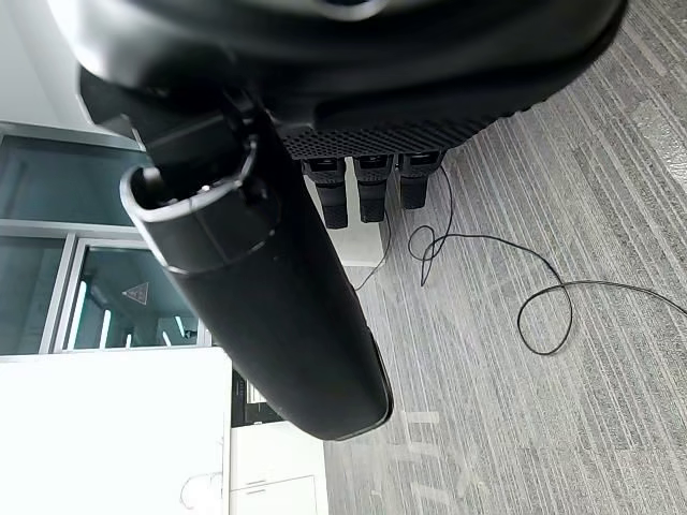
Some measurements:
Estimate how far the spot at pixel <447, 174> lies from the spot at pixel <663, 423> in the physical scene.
880 mm
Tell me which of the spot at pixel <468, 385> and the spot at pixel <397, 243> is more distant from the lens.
the spot at pixel <397, 243>
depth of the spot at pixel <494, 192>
965 mm
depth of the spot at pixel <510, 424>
886 mm
